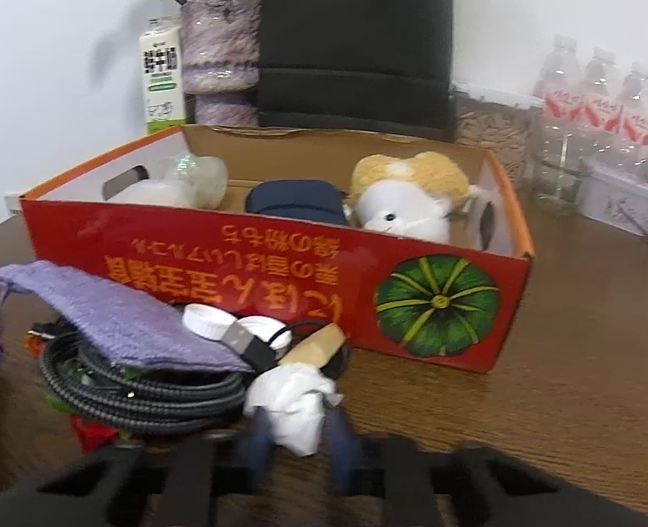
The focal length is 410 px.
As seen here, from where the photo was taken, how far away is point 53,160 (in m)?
0.898

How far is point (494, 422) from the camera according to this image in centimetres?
17.6

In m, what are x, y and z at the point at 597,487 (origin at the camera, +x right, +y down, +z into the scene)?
(0.129, 0.097, 0.139)

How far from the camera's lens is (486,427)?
174 millimetres

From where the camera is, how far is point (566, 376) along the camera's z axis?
0.203 m

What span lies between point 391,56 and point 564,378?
0.420 metres

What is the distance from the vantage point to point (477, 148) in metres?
0.360

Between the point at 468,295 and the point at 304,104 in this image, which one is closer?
the point at 468,295

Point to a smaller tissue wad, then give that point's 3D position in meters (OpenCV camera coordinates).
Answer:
(292, 394), at (-0.011, 0.046, 0.140)

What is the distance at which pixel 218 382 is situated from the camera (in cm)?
15.8

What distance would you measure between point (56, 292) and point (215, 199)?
0.230m

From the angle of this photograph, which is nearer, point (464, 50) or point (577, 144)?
point (577, 144)

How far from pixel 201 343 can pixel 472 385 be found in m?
0.137

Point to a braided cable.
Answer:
(143, 394)

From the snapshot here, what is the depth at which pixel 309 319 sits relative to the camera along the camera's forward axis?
213 millimetres

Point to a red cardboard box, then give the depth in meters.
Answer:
(508, 306), 0.179 meters

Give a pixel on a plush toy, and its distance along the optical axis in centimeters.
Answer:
(403, 195), 29.7 centimeters

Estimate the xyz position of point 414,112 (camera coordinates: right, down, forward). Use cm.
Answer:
(11.5, -19.1, 48.9)

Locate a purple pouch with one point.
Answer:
(119, 311)

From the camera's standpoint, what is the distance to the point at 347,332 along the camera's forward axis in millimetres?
214

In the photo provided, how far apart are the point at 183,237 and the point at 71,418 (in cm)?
10.9
